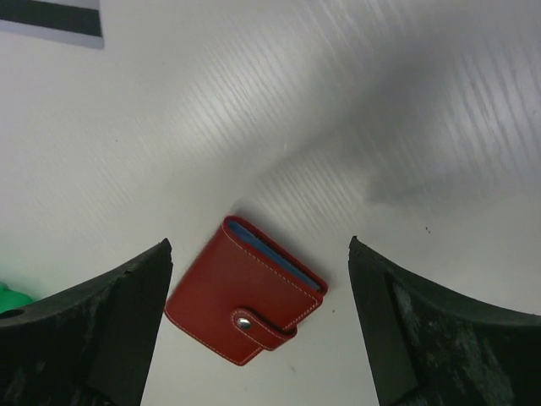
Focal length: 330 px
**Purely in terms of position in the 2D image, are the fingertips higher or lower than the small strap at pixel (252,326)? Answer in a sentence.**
In the 2D image, the fingertips appear higher than the small strap at pixel (252,326).

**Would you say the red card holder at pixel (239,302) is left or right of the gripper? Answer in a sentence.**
The side of the gripper that the red card holder at pixel (239,302) is on is the left.

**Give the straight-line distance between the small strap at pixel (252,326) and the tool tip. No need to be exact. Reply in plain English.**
Distance from the fingertips to the small strap at pixel (252,326): 9 centimeters.

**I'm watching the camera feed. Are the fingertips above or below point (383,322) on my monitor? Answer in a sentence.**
In the photo, the fingertips are above point (383,322).

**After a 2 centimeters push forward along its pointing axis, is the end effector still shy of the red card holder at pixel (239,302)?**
No

